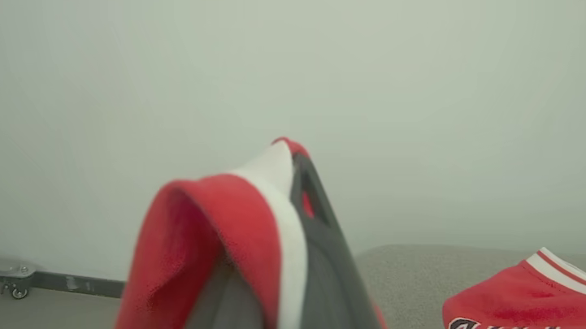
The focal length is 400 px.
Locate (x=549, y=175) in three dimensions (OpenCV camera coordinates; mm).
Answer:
(472, 20, 772)

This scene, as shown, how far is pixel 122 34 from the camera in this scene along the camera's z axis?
31.06 inches

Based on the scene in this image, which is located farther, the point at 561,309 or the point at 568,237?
the point at 568,237

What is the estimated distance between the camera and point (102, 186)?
2.949ft

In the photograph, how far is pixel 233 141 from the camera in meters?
0.83

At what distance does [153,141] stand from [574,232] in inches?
34.15

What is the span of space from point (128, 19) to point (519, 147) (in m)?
0.78

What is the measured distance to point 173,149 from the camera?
85.0 cm

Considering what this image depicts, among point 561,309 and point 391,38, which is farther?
point 391,38

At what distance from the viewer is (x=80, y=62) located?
817mm

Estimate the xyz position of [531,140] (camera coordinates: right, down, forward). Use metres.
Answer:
(0.428, -0.042, 0.756)

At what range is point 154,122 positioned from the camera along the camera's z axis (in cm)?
83.5

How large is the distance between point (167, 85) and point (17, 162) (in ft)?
1.44

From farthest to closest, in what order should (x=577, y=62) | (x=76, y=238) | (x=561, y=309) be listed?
(x=76, y=238), (x=577, y=62), (x=561, y=309)

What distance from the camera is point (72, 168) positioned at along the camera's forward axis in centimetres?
89.3

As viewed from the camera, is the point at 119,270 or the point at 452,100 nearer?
the point at 452,100

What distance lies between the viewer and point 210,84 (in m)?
0.80

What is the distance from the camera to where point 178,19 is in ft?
2.52

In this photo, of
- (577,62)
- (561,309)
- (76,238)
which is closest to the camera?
(561,309)

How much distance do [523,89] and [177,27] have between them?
637 millimetres

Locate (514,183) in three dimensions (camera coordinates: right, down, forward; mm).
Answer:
(417, 36, 786)

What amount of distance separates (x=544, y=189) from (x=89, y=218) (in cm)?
97.8

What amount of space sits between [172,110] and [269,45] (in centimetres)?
23.9
